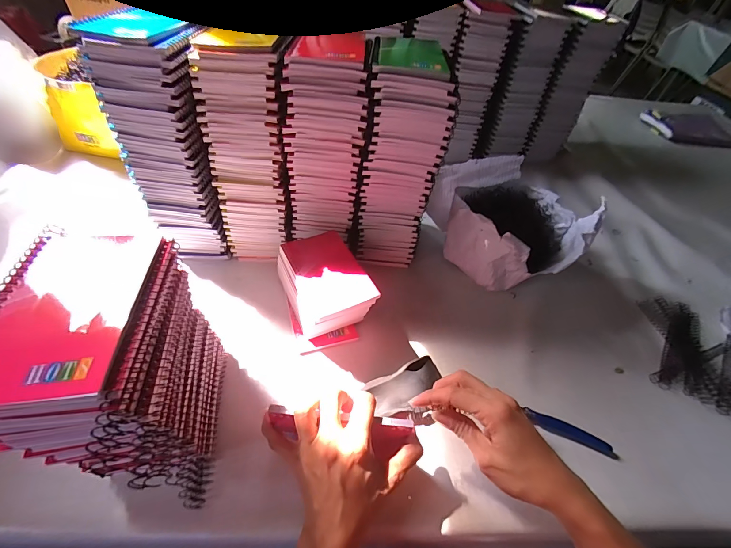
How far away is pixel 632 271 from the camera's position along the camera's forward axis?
56.4cm

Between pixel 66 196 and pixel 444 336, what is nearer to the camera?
pixel 444 336

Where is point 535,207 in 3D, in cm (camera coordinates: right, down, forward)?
(28.9, -11.3, 55.3)

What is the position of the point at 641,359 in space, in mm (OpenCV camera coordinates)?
(376, 116, 443)

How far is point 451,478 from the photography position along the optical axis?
337 millimetres

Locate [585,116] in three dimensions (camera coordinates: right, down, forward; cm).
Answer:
(80.0, -57.1, 118.3)

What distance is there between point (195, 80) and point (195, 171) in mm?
105

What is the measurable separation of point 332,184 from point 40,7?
4.443ft

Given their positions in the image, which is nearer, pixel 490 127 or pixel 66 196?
pixel 66 196

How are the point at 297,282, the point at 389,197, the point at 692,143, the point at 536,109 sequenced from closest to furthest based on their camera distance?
the point at 297,282, the point at 389,197, the point at 536,109, the point at 692,143

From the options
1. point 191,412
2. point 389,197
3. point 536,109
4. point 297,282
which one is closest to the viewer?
point 191,412

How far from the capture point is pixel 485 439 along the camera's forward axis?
275 mm

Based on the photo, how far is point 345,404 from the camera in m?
0.31

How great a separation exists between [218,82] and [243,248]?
0.752 feet

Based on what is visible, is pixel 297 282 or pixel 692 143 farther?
pixel 692 143

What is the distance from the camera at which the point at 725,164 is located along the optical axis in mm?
975

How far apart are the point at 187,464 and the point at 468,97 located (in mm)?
762

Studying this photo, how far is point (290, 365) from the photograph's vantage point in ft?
1.34

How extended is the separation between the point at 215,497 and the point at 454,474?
0.24 m

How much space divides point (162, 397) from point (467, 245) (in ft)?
1.38

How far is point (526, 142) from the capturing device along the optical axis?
76.0cm

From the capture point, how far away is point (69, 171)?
2.040 feet

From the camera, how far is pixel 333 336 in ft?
1.42
